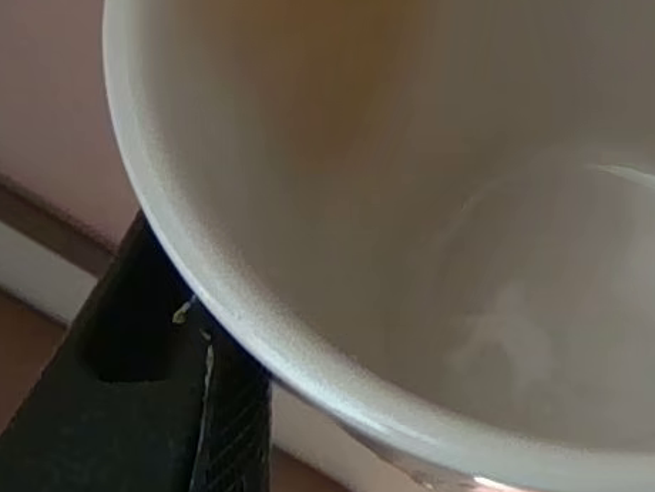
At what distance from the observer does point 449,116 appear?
13.2 centimetres

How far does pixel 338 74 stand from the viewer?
11.2 cm

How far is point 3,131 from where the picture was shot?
457 mm

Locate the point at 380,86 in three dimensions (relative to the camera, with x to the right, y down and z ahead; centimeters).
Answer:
(0.7, -2.1, 12.0)

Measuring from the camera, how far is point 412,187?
13.7 centimetres

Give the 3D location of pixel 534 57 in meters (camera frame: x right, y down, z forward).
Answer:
(0.029, -0.027, 0.126)

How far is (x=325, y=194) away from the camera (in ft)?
0.39

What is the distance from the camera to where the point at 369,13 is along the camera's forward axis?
111 mm

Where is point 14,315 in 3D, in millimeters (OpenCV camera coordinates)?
(-163, 35, 538)

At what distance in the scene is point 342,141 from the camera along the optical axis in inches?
4.68

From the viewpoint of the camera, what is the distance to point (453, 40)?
121 millimetres

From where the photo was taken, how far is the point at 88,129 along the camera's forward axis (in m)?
0.44
